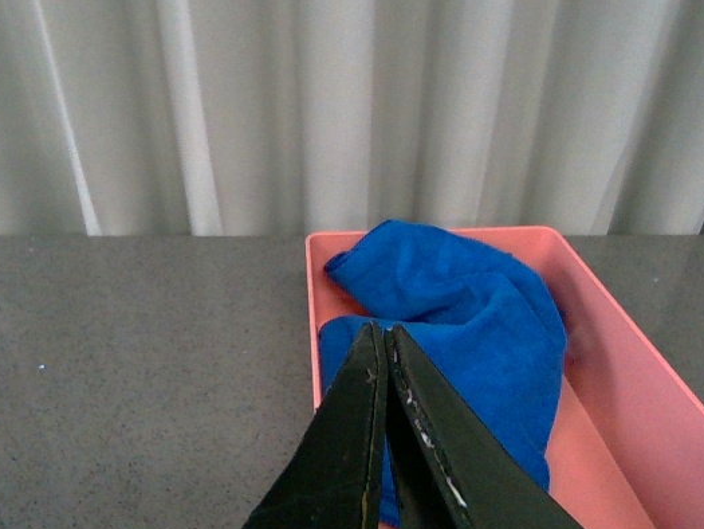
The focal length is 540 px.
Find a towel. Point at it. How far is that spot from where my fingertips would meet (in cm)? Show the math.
Where the fingertips would meet: pixel (368, 340), depth ≈ 10.0 cm
Towel: pixel (479, 310), depth ≈ 44.5 cm
Ahead = object depth − fingertip depth = 44.5 − 10.0 = 34.5 cm
Right of the fingertips ≈ 12.0 cm
Down from the fingertips ≈ 5.3 cm
Distance = √(ahead² + right² + down²) = √(34.5² + 12.0² + 5.3²) = 36.9 cm
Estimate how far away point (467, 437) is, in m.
0.07
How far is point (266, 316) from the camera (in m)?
0.55
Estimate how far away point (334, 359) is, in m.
0.40
